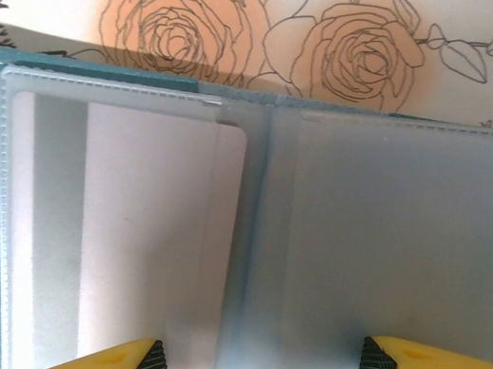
Would lining up on the grey credit card @ (135,242) mean heading right?
No
remaining TCP advance to the grey credit card @ (135,242)? Tell me briefly.
Roughly 0.7 cm.
